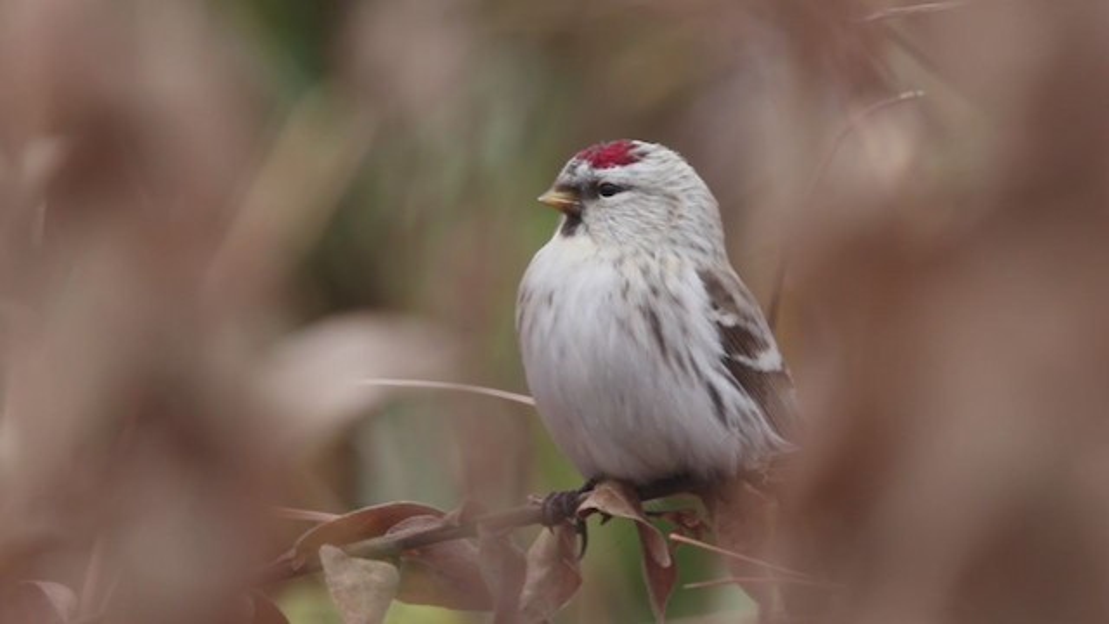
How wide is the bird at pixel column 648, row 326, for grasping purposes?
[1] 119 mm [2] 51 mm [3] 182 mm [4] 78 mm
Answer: 2
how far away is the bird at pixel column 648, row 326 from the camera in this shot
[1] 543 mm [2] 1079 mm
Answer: 1
